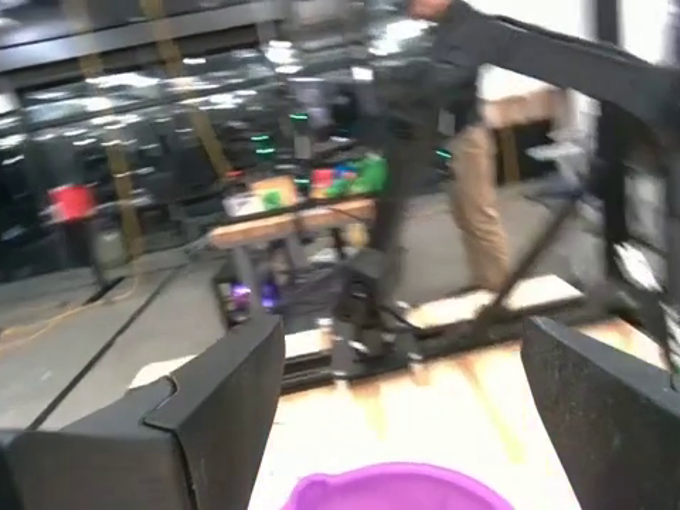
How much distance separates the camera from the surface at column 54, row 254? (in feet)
Around 15.3 feet
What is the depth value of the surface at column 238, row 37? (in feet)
Around 13.6 feet
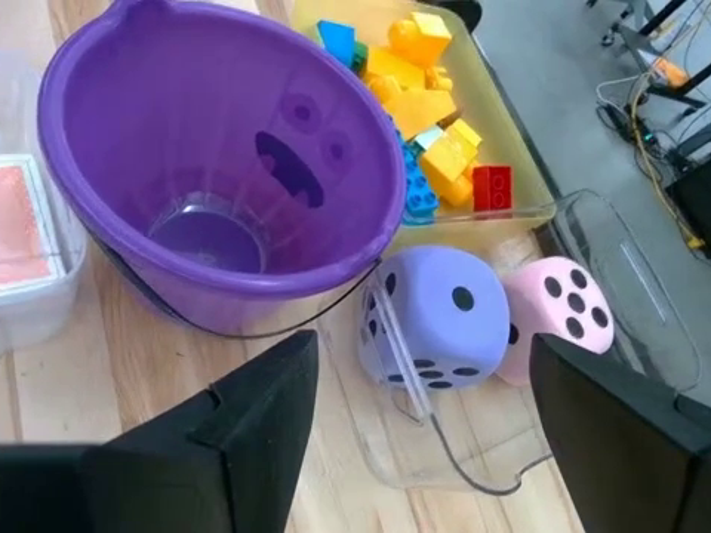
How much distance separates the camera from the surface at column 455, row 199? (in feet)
Around 1.4 feet
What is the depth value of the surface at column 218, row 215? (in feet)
Around 1.2 feet
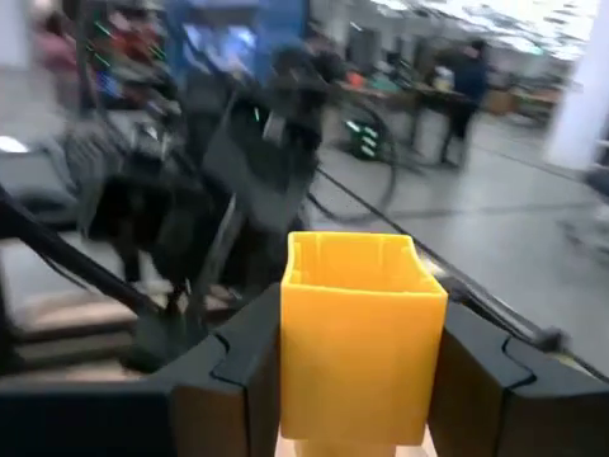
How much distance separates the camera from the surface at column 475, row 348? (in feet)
Around 0.2 feet
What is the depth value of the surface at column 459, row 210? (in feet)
Around 12.9 feet
